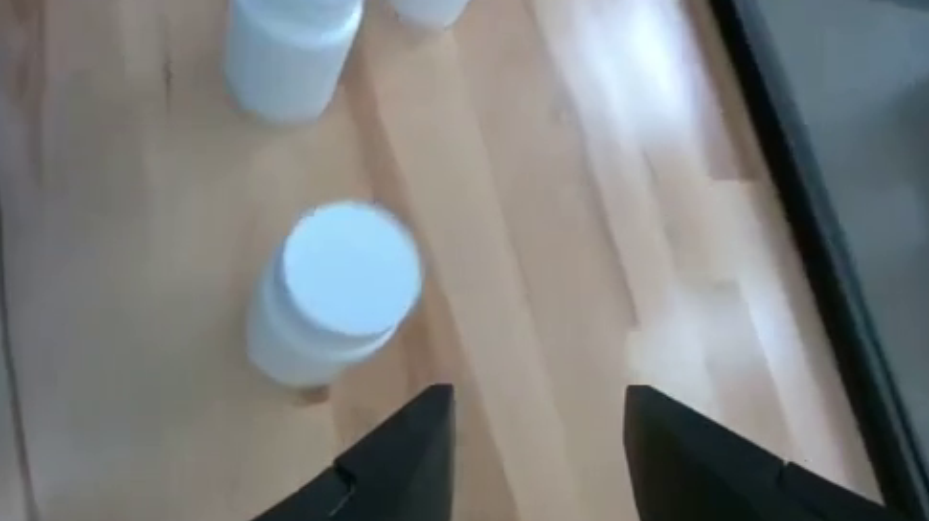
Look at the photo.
Input: What's the planar correction from the current tool axis to the bottle @ 332,292? Measure in mm. Answer in JSON. Use signs: + is right and down.
Output: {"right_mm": -50, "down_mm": -6}
Input: How much does the wrist need to advance for the fingertips to be even with the bottle @ 332,292? Measure in mm. Answer in JSON.
Output: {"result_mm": 50}
